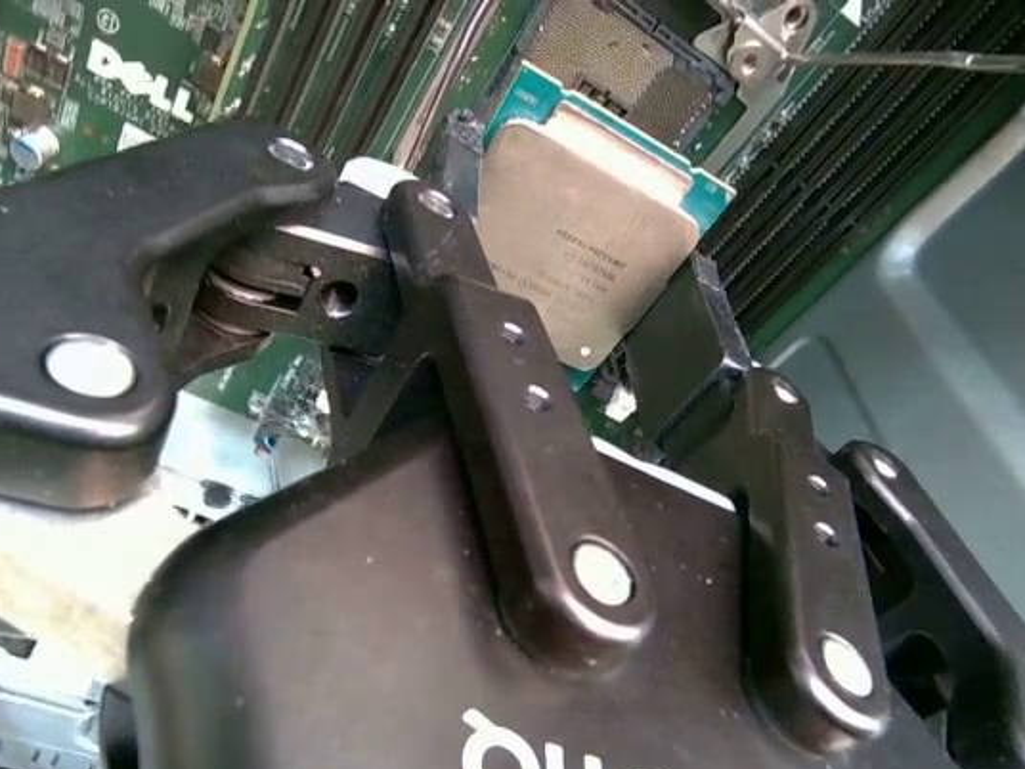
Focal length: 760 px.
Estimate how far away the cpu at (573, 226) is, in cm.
16.2
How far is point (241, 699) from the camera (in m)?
0.058
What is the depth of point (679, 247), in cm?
15.8
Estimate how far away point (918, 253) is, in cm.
20.8
